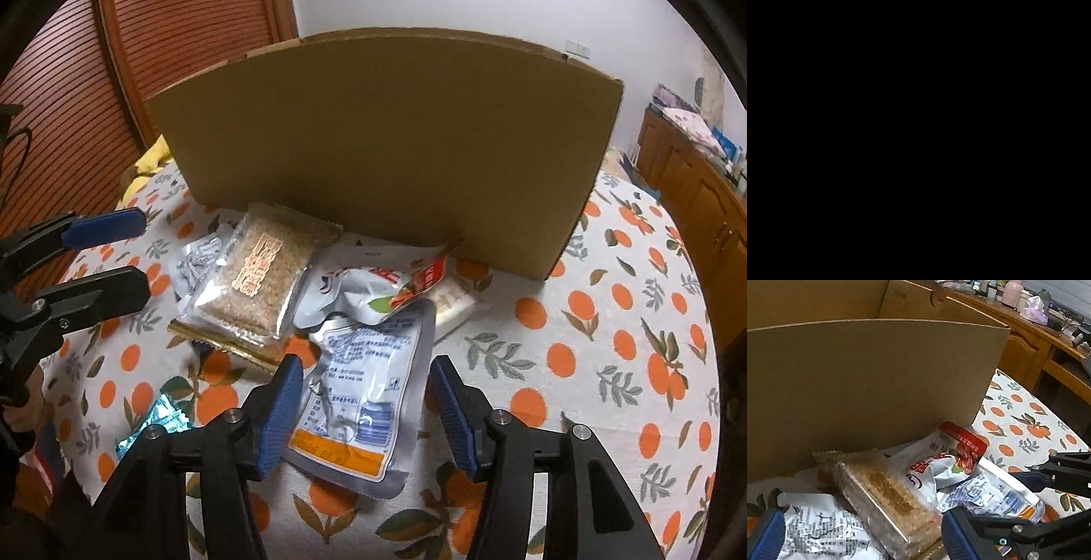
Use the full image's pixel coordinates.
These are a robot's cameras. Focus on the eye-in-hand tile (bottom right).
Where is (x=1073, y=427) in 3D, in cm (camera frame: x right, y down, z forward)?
(86.3, 2.0, 130.2)

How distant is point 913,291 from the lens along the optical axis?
342 mm

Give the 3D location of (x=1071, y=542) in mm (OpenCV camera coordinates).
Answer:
(90, 64, 122)

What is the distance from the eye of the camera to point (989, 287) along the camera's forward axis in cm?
172.1

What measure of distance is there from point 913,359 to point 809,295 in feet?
0.771

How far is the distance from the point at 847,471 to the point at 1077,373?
137.3 centimetres

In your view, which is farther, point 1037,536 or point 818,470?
point 818,470

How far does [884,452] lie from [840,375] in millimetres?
100

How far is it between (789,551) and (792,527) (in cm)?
1.6

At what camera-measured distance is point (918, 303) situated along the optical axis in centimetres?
33.6

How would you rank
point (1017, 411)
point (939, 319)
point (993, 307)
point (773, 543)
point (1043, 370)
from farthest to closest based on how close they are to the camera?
point (993, 307) → point (1043, 370) → point (1017, 411) → point (939, 319) → point (773, 543)

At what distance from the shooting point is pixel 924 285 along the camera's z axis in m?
1.832

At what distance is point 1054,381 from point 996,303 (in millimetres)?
651

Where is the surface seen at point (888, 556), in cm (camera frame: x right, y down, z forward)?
(-1.7, 8.5, 15.2)

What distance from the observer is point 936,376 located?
0.219 m

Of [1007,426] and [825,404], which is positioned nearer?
[825,404]

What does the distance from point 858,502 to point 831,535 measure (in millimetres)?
28

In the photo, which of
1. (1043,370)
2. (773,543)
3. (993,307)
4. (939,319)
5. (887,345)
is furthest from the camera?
(993,307)

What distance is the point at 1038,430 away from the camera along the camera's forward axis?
35.1 cm

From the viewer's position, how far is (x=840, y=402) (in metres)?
0.178

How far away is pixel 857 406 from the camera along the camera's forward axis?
19.0 centimetres

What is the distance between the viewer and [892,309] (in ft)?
1.239

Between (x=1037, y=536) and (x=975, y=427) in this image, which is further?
(x=975, y=427)
